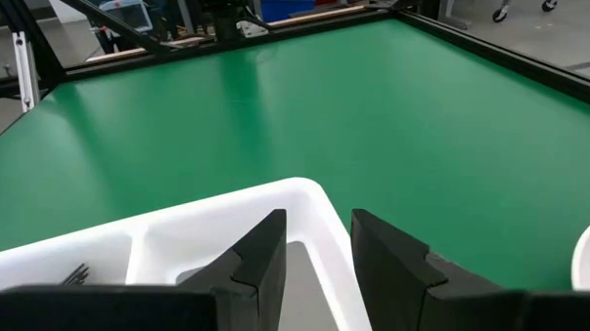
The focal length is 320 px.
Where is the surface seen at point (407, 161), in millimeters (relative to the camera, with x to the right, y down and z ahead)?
(107, -4, 303)

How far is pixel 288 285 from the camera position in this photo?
0.209 meters

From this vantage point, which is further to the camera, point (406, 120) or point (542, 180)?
point (406, 120)

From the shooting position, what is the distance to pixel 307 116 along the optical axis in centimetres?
39.5

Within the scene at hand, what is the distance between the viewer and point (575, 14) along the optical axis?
9.682 ft

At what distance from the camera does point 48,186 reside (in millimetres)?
339

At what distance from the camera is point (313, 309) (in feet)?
0.636

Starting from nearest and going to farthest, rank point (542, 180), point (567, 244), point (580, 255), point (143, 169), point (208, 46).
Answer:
point (580, 255), point (567, 244), point (542, 180), point (143, 169), point (208, 46)

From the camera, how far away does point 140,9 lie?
228.9 cm

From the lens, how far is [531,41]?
102.30 inches

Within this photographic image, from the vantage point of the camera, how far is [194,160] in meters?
0.346

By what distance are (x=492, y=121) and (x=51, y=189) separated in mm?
479

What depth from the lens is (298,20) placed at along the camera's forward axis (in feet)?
2.359

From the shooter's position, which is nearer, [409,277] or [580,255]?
[409,277]

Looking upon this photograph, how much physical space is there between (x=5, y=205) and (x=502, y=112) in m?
0.539

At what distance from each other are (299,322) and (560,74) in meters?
0.408

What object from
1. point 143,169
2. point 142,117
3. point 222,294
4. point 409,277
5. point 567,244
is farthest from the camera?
point 142,117

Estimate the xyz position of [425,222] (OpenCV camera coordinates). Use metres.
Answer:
(0.099, 0.043, 0.243)

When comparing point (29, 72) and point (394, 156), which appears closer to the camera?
point (394, 156)

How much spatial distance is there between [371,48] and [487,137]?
30.7 centimetres

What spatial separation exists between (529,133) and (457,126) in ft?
0.214

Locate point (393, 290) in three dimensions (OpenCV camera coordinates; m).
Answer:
(0.023, 0.029, 0.073)

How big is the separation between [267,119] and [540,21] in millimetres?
3640
